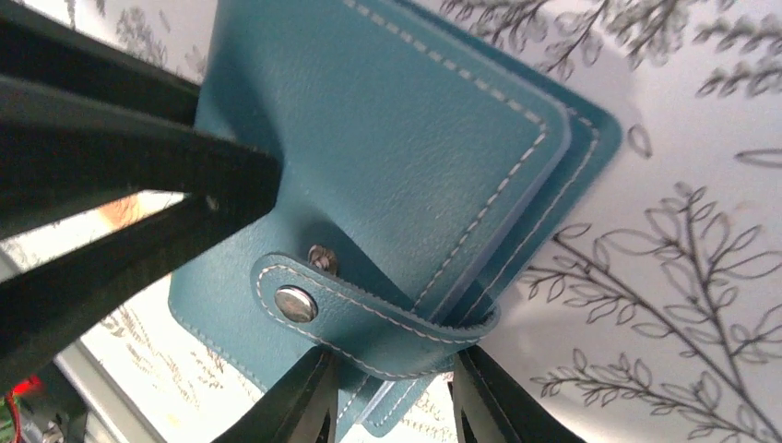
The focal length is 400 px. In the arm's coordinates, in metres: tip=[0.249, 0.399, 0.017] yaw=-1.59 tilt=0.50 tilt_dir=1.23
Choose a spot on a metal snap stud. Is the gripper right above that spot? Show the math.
Metal snap stud: pixel (294, 302)
Going straight down, the gripper lands at: (400, 365)
Gap right in the picture ≈ -0.016 m
Gap up in the picture ≈ 0.021 m
Picture right, in the arm's axes = (cos(yaw), sin(yaw)) = (cos(-1.59), sin(-1.59)) = (-0.019, -1.000)
Picture up, in the arm's axes = (-sin(yaw), cos(yaw)) = (1.000, -0.019)
Move = gap right × picture right + gap up × picture up = -0.016 × (-0.019, -1.000) + 0.021 × (1.000, -0.019) = (0.021, 0.016) m
New position = tip + move = (0.249, 0.399) + (0.021, 0.016) = (0.270, 0.415) m
Distance to move = √(0.021² + 0.016²) = 0.026 m
Lined up (within 0.02 m)? 0.026 ≥ 0.02, so no
